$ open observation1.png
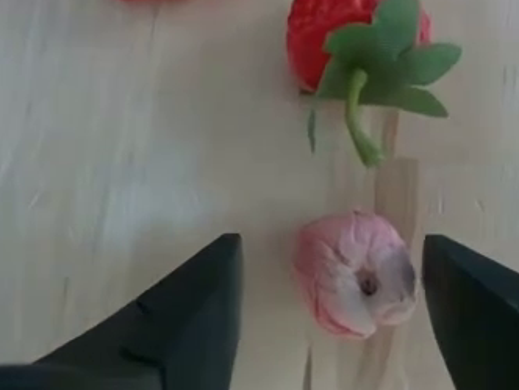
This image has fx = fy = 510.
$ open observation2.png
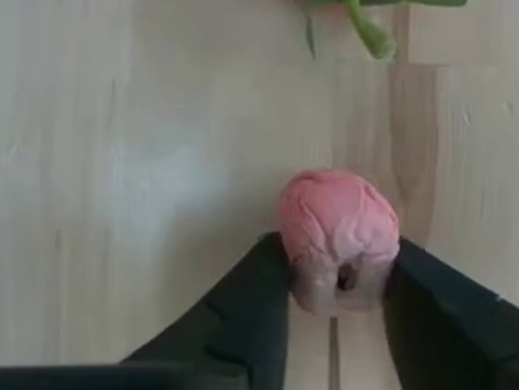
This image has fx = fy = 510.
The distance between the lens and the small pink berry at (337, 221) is 9.1 cm.
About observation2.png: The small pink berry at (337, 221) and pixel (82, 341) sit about 6.3 cm from each other.
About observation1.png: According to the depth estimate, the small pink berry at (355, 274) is 10.1 cm from the camera.
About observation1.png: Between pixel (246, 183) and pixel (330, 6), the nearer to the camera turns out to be pixel (330, 6).
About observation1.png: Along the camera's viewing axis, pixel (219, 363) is 8.4 cm out.
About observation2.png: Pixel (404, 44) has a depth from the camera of 11.0 cm.
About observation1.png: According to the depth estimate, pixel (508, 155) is 12.7 cm from the camera.
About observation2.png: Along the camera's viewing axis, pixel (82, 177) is 11.3 cm out.
